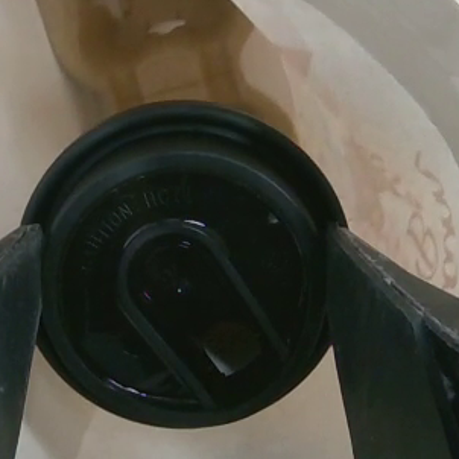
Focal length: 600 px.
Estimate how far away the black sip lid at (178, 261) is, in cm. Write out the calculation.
Real size ≈ 8.0 cm
Opposite edges: (156, 425), (200, 104)
Size in the image = √((200 − 156)² + (425 − 104)²) = 324 px
Depth = focal length × real size / size in the image = 600 × 8.0 / 324 = 14.8 cm
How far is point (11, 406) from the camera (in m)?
0.109
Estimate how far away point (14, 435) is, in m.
0.110
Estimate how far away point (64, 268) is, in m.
0.143
